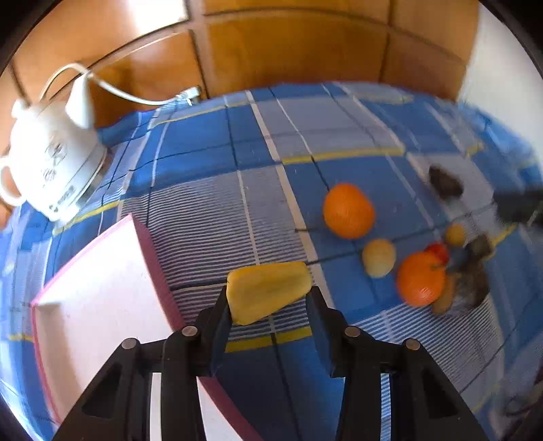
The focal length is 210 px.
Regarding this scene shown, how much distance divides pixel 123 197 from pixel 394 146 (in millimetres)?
332

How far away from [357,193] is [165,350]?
0.147 meters

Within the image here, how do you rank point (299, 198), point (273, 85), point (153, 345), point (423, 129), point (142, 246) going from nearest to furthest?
point (153, 345)
point (142, 246)
point (299, 198)
point (423, 129)
point (273, 85)

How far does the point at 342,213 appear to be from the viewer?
0.136 m

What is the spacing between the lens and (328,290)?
0.138 meters

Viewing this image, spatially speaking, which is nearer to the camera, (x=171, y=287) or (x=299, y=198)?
(x=171, y=287)

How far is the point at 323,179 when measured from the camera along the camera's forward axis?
18.9 centimetres

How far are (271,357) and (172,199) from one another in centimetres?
16.0

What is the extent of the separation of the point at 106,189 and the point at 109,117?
0.705ft

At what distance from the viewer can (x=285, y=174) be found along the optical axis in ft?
0.632

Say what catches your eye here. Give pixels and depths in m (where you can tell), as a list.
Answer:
- yellow wedge-shaped fruit (267,291): 0.102 m
- pale round fruit (378,256): 0.129 m
- pink-rimmed white tray (98,291): 0.136 m
- white electric kettle (50,159)
- small red fruit (437,251): 0.127 m
- wooden wall panels (305,44)

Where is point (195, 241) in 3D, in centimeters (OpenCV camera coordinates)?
(-6.0, 0.4, 15.9)

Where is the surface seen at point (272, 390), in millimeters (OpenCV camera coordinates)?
(1, 96, 105)

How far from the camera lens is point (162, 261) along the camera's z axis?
0.151 m

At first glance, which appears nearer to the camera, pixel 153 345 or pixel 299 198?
pixel 153 345

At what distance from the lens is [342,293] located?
13.6cm

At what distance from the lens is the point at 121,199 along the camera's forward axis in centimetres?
18.4

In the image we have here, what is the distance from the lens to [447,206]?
6.76 inches
